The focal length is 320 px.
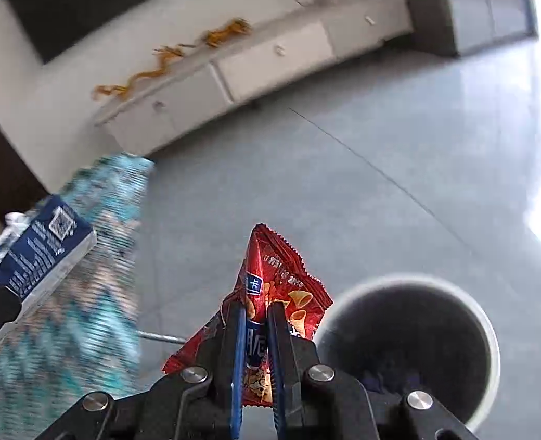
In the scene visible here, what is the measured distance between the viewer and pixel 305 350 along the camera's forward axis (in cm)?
9.5

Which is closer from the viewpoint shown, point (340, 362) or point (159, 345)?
point (340, 362)

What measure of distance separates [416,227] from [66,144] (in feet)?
5.886

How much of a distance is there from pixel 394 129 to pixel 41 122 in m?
1.795

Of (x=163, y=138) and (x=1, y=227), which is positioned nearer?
(x=163, y=138)

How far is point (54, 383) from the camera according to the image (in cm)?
19.6

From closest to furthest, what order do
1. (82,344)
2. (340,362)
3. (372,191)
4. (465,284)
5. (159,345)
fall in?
(82,344)
(340,362)
(465,284)
(159,345)
(372,191)

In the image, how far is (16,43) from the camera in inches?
43.57

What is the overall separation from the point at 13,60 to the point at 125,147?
0.895 m

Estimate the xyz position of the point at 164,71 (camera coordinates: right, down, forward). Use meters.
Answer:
(-0.529, -0.759, 1.436)

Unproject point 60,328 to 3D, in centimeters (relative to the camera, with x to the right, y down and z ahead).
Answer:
(-19.8, 10.2, 24.4)

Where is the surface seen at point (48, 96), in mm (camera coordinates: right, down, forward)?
(-1201, -695, 1349)

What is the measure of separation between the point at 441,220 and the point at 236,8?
149.7cm

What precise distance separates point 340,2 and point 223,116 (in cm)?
96.7

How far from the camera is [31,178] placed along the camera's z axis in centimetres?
159.9

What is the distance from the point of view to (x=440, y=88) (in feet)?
4.089

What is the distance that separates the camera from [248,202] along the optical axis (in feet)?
3.609

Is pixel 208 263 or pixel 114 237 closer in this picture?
pixel 114 237

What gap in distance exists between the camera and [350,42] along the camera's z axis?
4.938 ft

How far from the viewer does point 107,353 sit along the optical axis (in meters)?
0.226

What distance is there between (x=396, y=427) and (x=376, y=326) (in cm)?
40.3

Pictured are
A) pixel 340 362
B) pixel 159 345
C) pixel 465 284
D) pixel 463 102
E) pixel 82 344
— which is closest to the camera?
pixel 82 344

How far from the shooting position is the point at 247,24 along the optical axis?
142.9 cm
